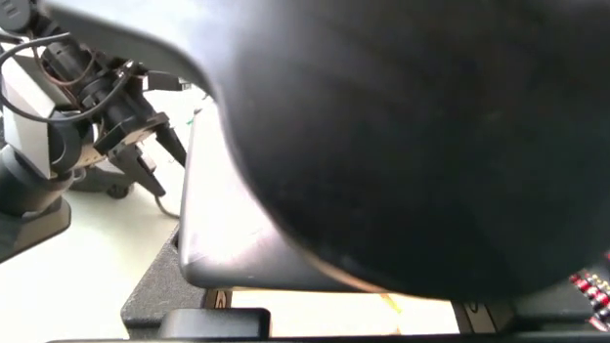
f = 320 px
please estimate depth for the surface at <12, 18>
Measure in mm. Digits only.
343
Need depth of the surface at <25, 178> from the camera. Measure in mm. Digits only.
410
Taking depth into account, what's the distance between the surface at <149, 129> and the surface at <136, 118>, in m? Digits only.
0.028
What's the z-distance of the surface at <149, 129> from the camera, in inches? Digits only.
16.4
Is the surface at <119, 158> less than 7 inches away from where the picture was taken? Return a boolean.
False
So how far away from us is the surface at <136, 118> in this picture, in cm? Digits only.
39.0
